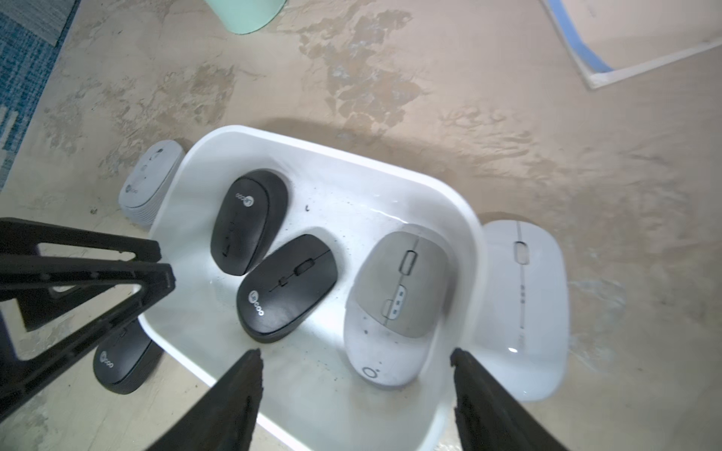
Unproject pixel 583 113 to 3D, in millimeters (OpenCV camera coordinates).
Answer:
(180, -81, 200)

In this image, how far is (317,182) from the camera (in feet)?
0.808

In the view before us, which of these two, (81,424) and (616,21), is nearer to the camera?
(616,21)

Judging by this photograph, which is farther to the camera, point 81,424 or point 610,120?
point 81,424

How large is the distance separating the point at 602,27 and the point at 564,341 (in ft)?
0.773

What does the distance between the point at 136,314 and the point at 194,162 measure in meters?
0.131

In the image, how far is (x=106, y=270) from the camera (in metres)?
0.133

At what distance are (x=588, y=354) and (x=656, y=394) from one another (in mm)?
37

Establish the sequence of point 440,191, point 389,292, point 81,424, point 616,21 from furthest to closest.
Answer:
point 81,424, point 616,21, point 389,292, point 440,191

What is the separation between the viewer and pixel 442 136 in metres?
0.228

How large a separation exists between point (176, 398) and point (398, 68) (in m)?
0.377

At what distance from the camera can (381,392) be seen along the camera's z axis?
0.638ft

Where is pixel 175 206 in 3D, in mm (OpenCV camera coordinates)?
(-157, -14, 220)

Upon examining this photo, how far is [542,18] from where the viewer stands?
22.5cm

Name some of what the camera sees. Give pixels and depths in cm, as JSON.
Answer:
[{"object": "end black mouse", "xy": [250, 221], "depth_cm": 23.1}, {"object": "storage box", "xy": [371, 183], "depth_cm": 19.5}, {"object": "white mouse", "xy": [150, 179], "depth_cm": 28.5}]

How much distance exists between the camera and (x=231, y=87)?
320 mm

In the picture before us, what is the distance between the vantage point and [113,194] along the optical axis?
0.339 m

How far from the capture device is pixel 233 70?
0.325 meters
